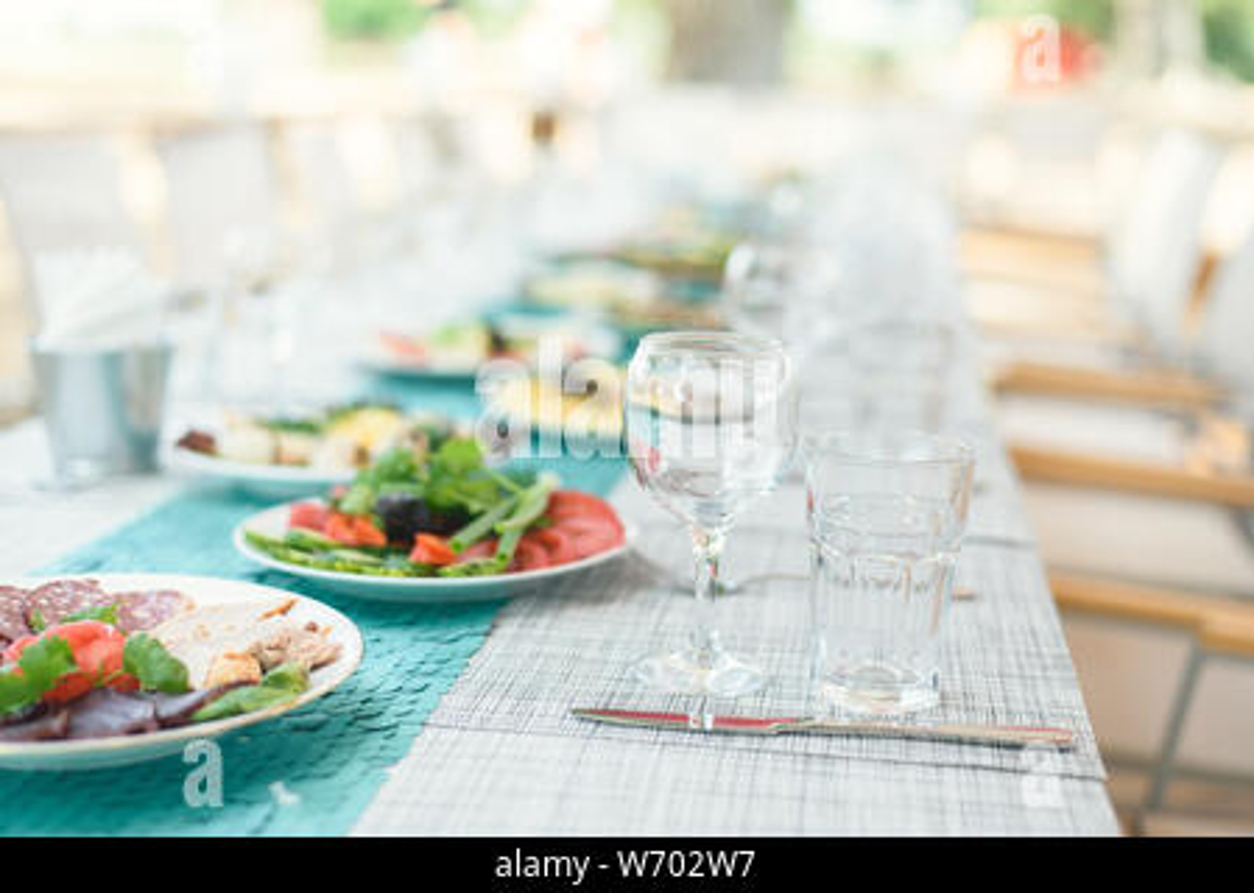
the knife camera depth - 103.4cm.
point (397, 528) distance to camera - 120.7cm.
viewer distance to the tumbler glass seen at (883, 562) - 109.1cm.
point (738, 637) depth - 116.1cm.
